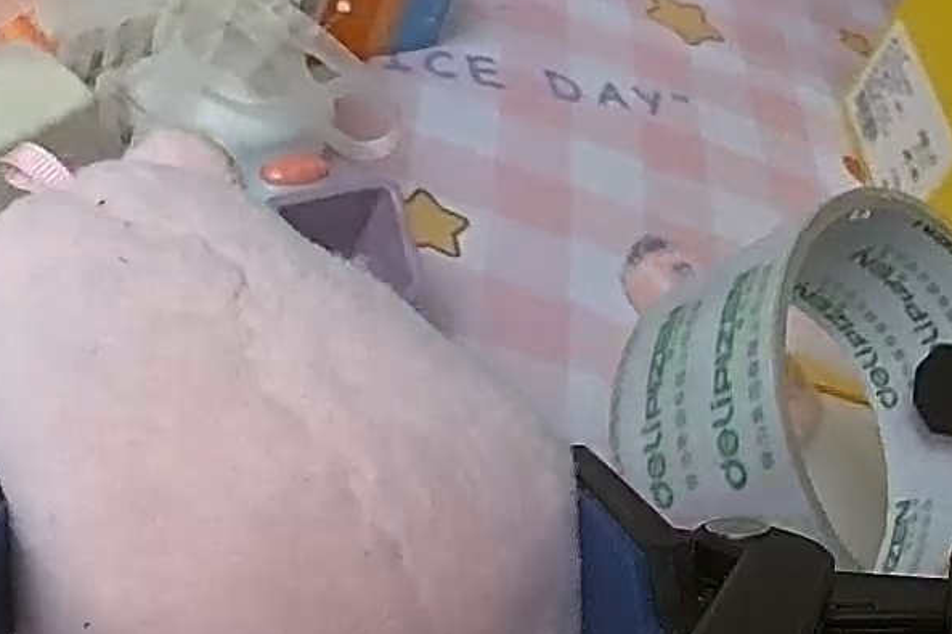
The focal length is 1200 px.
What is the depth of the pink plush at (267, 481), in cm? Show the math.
Actual size ≈ 5.9 cm
Endpoints: (16, 553), (527, 407)
Size in pixels = √((527 − 16)² + (553 − 407)²) = 531 px
Depth = focal length × actual size ÷ size in pixels = 1200 × 5.9 ÷ 531 = 13.3 cm
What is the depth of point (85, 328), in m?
0.133
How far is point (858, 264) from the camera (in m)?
0.218
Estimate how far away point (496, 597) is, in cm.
11.9
